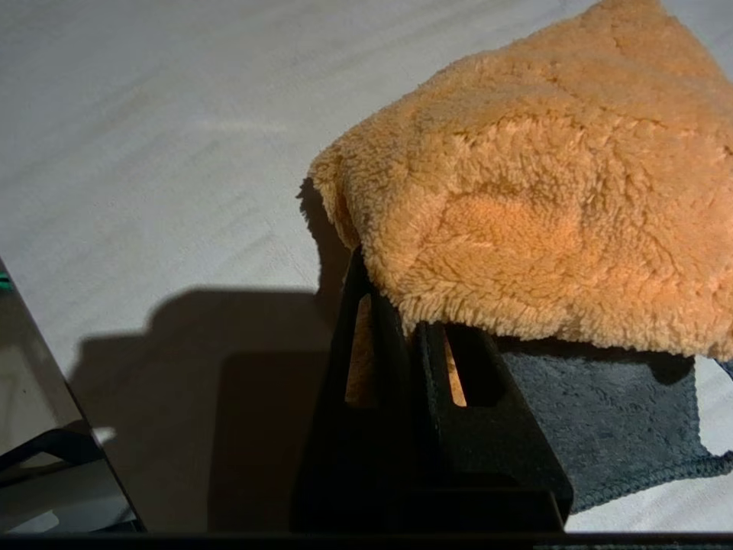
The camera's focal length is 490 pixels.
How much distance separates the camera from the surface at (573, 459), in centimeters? about 15.2 centimeters
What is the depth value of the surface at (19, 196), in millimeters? about 146 millimeters
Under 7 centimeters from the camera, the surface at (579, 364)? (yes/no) no
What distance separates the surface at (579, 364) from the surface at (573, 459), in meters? about 0.029 meters
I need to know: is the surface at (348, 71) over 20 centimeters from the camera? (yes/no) no
